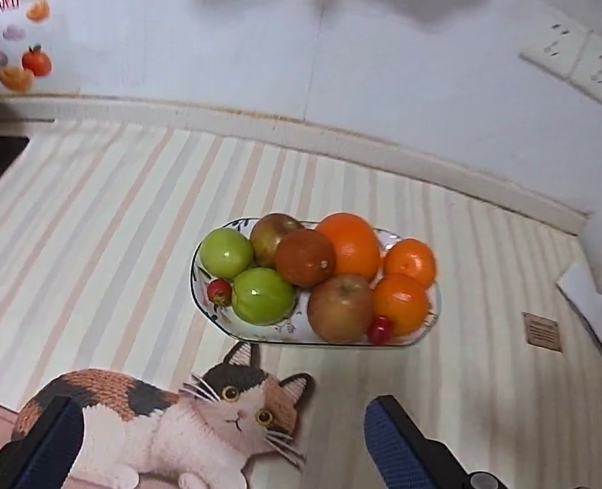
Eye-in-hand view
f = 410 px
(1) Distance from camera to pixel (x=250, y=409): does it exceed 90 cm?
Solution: no
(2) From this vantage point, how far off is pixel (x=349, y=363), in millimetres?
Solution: around 405 mm
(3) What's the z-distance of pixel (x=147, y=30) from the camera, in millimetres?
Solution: around 488 mm
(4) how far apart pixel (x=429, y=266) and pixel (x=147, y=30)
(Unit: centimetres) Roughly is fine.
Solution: around 48 cm
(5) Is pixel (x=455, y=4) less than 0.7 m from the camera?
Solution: yes
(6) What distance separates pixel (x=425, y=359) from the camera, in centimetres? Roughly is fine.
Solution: around 43 cm
